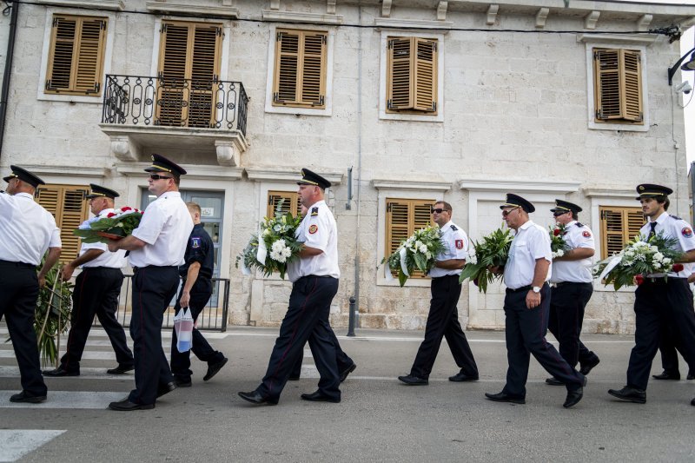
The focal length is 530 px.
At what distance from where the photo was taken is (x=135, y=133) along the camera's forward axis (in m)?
12.1

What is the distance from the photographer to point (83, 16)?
43.7ft

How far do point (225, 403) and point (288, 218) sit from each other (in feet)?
6.13

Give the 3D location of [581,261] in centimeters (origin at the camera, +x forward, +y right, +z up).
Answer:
(643, 284, -36)

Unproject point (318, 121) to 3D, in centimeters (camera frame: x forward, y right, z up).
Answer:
(1347, -74, 280)

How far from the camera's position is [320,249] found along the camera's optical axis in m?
4.97

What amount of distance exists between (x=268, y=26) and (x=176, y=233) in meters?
10.4

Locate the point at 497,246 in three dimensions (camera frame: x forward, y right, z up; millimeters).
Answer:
(5652, 1597, -157)

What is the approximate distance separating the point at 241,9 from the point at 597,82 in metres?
9.50

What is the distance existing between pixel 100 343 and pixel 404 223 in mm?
7394

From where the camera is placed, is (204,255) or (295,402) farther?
(204,255)

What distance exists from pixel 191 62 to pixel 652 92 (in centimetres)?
1212

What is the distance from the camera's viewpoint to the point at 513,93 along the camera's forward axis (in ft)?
45.4

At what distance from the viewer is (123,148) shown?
1213 cm

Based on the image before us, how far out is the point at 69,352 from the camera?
607cm

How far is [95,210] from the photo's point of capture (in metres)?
6.70

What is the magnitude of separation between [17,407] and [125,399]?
853 mm

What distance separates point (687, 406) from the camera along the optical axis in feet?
17.0

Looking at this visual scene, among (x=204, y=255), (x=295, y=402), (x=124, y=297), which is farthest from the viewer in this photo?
(x=124, y=297)

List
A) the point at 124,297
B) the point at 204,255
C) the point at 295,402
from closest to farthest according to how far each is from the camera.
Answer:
the point at 295,402 → the point at 204,255 → the point at 124,297

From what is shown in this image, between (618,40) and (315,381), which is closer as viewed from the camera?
(315,381)

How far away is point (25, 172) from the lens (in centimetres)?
512

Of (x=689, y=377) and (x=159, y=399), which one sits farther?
(x=689, y=377)
